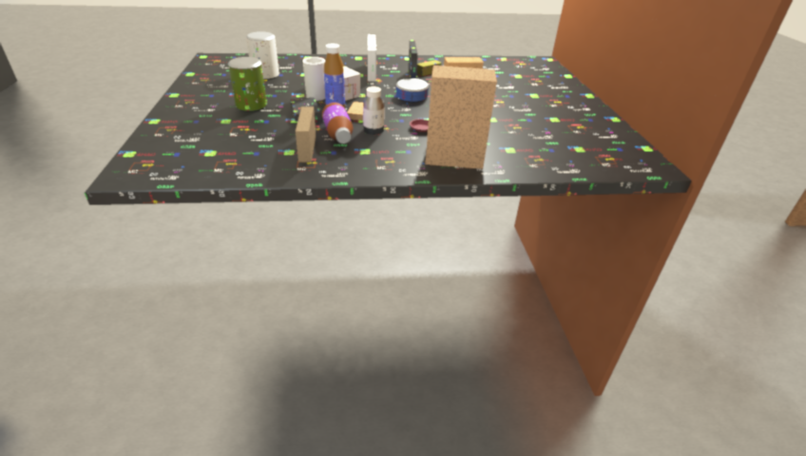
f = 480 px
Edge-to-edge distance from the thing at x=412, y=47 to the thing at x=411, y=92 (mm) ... 30
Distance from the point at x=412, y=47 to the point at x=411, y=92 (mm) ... 183
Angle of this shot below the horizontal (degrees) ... 37
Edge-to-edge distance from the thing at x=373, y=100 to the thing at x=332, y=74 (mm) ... 107
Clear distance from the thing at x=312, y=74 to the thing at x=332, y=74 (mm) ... 41
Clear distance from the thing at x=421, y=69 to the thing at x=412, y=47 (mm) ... 9
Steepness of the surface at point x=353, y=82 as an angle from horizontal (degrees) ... 90
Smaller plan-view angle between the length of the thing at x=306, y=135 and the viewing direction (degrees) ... 6
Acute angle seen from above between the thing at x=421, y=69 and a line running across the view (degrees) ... 36
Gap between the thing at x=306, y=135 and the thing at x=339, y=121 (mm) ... 23
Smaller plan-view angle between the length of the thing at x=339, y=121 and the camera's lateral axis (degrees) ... 74
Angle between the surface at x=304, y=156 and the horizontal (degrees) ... 90
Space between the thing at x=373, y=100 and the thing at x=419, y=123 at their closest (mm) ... 59
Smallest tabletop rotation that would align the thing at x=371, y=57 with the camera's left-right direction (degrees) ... 87
